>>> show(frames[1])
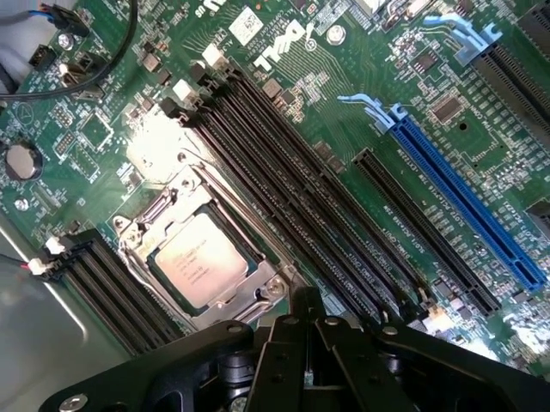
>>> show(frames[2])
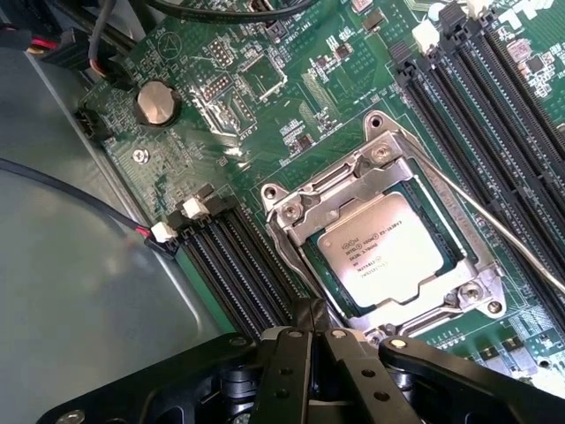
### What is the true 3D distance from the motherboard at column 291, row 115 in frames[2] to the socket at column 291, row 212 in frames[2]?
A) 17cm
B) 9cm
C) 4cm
C)

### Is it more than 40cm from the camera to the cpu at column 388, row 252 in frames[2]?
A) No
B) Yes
A)

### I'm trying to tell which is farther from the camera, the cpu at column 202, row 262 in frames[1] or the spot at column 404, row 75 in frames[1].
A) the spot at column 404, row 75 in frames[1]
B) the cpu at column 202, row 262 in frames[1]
B)

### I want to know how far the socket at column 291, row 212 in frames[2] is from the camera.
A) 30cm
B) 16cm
B)

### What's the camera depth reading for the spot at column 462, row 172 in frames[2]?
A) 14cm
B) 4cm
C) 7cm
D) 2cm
A)

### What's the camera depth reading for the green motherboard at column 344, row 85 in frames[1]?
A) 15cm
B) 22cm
A)

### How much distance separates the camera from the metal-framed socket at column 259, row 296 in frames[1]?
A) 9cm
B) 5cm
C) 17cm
C)

